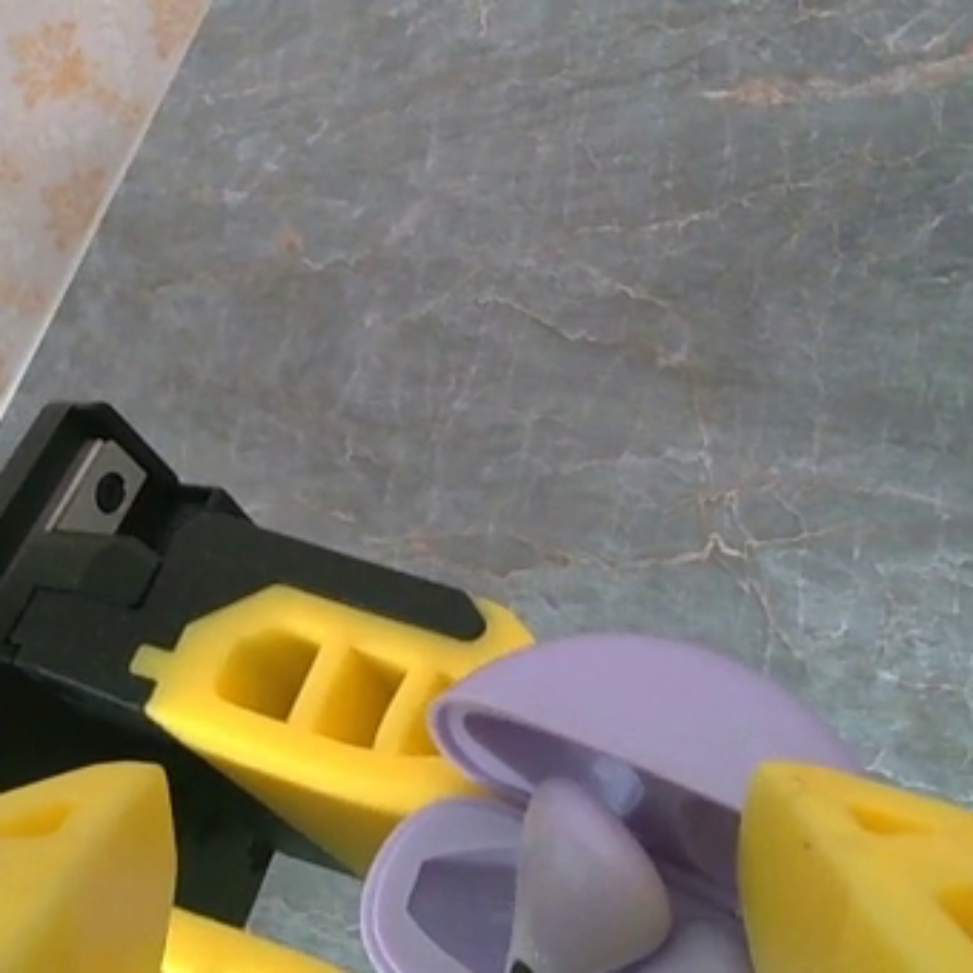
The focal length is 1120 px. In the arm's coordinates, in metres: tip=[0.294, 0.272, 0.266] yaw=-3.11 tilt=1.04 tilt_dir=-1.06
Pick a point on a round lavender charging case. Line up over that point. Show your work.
Round lavender charging case: at (665, 728)
Where the gripper would land: (552, 820)
Offset right in the image ≈ 0.012 m
Offset up in the image ≈ 0.007 m
Image right, in the arm's axes = (cos(yaw), sin(yaw)) = (cos(-3.11), sin(-3.11)) = (-1.000, -0.032)
Image up, in the arm's axes = (-sin(yaw), cos(yaw)) = (0.032, -1.000)
Move = offset right × image right + offset up × image up = 0.012 × (-1.000, -0.032) + 0.007 × (0.032, -1.000) = (-0.012, -0.007) m
Target = tip + move = (0.294, 0.272) + (-0.012, -0.007) = (0.282, 0.265) m
Length of the move = √((-0.012)² + (-0.007)²) = 0.014 m
Lined up before moving (within 0.02 m)? 0.014 < 0.02, so yes
